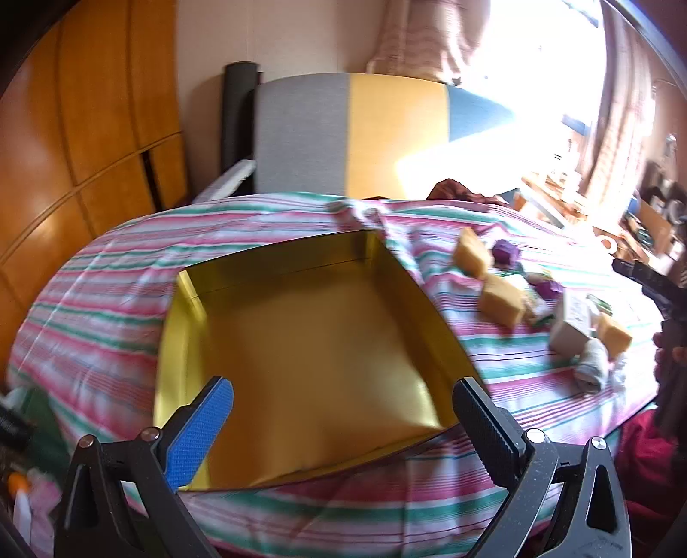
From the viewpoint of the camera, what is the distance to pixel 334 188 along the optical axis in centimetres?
97.6

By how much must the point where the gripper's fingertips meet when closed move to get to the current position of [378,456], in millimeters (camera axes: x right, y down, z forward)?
(32, 100, 68)

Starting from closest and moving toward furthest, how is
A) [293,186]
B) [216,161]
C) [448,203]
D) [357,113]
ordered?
[448,203], [357,113], [293,186], [216,161]

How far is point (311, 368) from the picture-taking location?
0.269m

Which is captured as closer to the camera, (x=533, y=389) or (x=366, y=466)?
(x=366, y=466)

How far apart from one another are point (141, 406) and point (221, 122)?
1160 millimetres

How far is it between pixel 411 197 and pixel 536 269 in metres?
0.721

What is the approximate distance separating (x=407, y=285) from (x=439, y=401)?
13.7 cm

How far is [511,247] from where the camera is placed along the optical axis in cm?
40.3

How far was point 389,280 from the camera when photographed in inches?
13.71

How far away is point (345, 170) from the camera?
0.933 meters

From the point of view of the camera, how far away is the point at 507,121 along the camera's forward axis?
77.4 cm

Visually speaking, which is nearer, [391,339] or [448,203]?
[391,339]

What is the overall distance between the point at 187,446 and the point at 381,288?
0.313m

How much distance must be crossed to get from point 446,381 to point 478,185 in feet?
3.315

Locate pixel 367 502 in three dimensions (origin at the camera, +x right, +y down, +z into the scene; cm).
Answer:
(2.1, 16.5, 16.8)

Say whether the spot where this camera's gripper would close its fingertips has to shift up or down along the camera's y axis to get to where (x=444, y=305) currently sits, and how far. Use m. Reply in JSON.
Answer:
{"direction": "up", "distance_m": 0.028}

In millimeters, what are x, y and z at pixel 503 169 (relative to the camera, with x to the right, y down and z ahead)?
(703, -570, 886)

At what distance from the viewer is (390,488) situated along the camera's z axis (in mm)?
177

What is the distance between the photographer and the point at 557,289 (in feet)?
1.076

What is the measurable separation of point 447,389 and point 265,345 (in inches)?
8.05

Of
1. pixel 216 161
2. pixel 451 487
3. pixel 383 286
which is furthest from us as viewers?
pixel 216 161

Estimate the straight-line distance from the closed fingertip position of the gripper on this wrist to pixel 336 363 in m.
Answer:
0.147

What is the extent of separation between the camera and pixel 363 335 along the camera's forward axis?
301 millimetres

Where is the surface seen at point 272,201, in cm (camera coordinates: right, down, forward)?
(-14.9, -21.2, 52.2)

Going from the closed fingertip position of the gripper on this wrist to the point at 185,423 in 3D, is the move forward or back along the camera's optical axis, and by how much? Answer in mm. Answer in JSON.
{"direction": "back", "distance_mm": 60}
